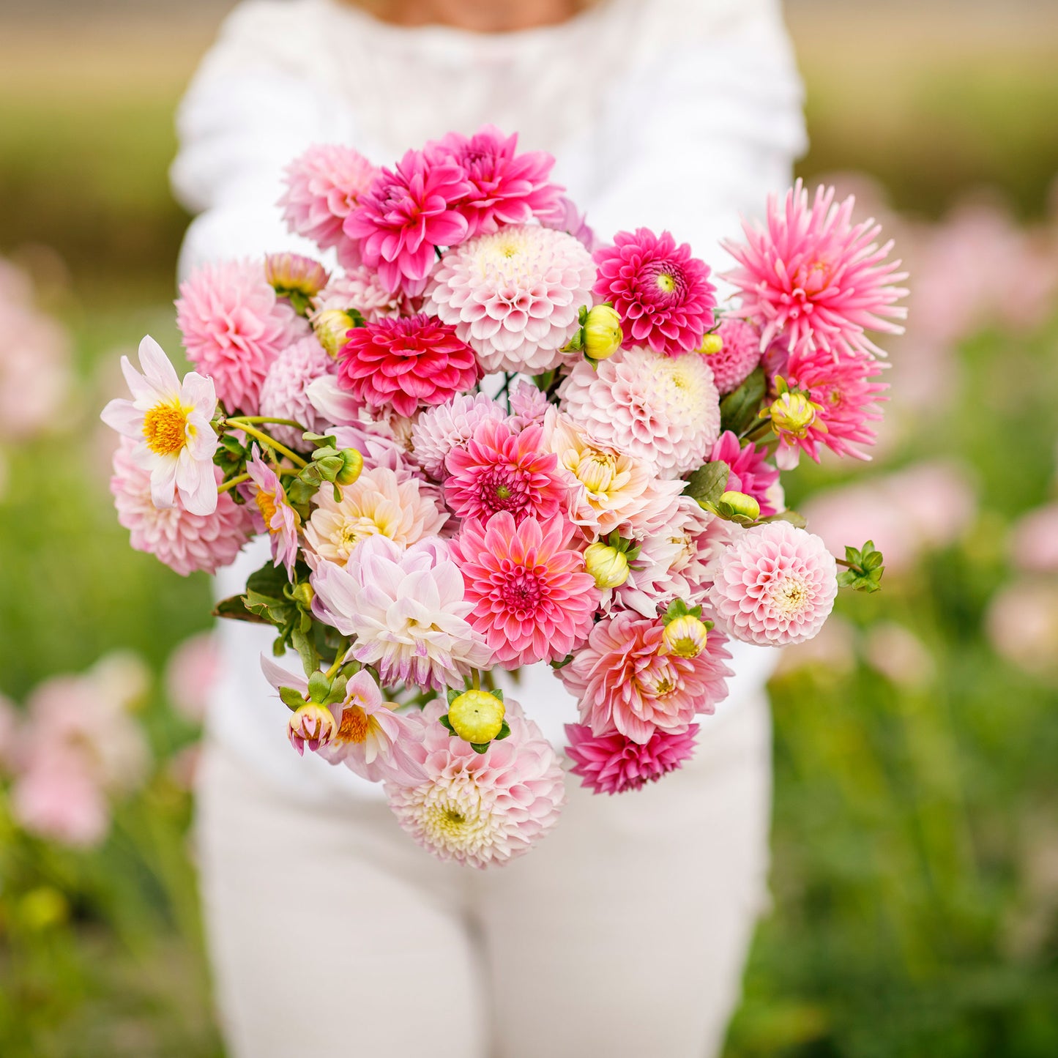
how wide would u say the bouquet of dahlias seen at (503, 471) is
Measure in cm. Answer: That'd be about 41.8 centimetres.
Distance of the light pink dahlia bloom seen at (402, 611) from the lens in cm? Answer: Somewhere near 83.1 centimetres.
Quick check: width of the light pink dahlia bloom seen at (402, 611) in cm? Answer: Something like 9.8 centimetres.
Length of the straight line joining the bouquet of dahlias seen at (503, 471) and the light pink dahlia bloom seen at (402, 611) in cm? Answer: roughly 9.3 centimetres
